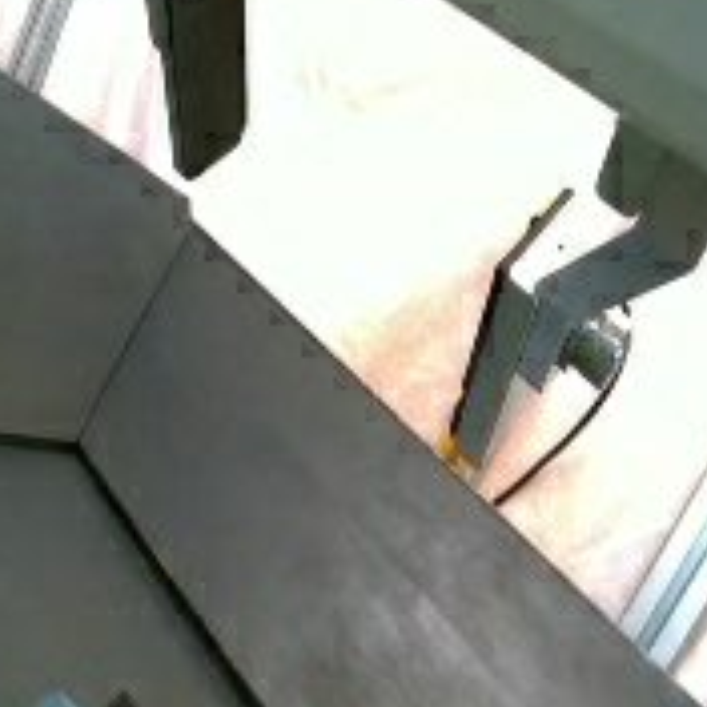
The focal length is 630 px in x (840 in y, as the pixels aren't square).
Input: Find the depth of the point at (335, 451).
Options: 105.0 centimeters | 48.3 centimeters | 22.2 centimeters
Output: 48.3 centimeters
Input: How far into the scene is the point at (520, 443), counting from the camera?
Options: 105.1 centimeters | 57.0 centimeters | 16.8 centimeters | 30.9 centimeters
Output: 57.0 centimeters
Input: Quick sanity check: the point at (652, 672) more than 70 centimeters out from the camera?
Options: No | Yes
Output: No
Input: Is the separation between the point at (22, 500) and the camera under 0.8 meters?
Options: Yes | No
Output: Yes
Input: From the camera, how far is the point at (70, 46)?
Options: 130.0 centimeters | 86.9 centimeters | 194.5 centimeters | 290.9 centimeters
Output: 86.9 centimeters
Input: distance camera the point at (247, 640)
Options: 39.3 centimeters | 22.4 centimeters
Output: 39.3 centimeters
